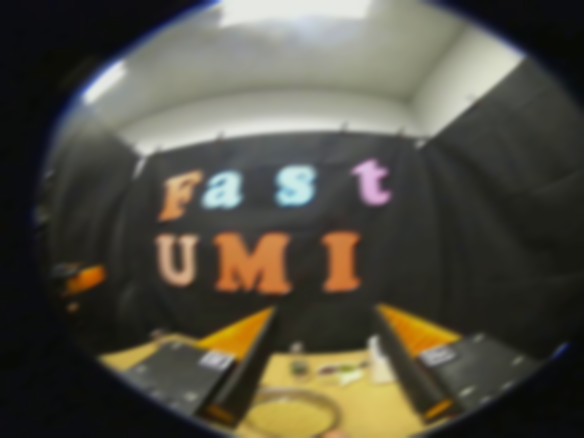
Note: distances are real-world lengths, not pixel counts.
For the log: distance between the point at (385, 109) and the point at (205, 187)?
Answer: about 96.4 inches
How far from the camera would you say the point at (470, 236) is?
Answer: about 24.6 inches
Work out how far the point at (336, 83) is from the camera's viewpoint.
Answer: about 77.2 inches
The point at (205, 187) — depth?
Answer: about 38.3 inches
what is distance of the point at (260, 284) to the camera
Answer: about 32.5 inches
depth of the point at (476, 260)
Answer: about 22.0 inches
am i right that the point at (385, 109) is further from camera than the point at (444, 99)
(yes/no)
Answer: yes
